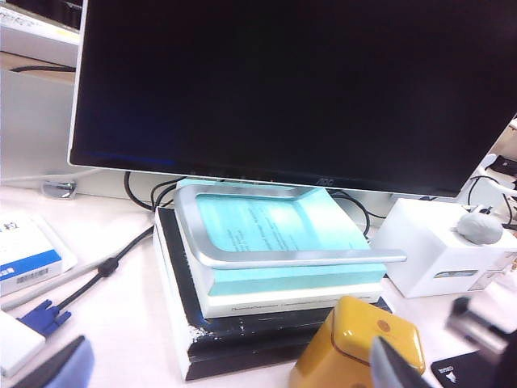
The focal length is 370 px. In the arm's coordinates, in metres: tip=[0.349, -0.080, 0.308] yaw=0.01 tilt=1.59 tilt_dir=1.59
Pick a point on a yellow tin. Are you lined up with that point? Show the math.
Yellow tin: pixel (334, 359)
Going straight down, the gripper lands: below the picture
Offset right in the picture ≈ 0.131 m
Offset up in the picture ≈ 0.162 m
Picture right, in the arm's axes = (cos(yaw), sin(yaw)) = (cos(0.01), sin(0.01)) = (1.000, 0.010)
Picture up, in the arm's axes = (-sin(yaw), cos(yaw)) = (-0.010, 1.000)
Move = offset right × picture right + offset up × picture up = 0.131 × (1.000, 0.010) + 0.162 × (-0.010, 1.000) = (0.129, 0.163) m
New position = tip + move = (0.349, -0.080) + (0.129, 0.163) = (0.478, 0.083) m
Length of the move = √(0.129² + 0.163²) = 0.208 m
Lined up (within 0.02 m)? 0.208 ≥ 0.02, so no
